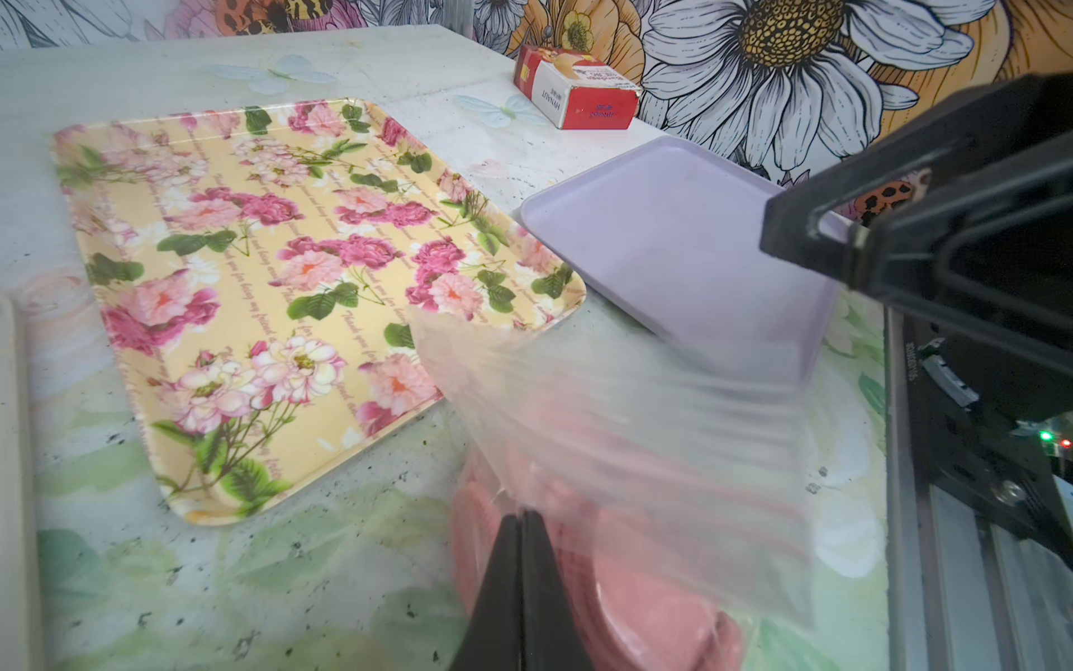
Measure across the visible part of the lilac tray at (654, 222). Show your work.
Physical size ≈ 23.3 cm
Edges: (562, 182), (829, 316)
Size in pixels = √((829 − 562)² + (316 − 182)²) = 299 px
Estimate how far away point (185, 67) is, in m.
0.36
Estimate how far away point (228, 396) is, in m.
0.17
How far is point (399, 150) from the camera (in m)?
0.33
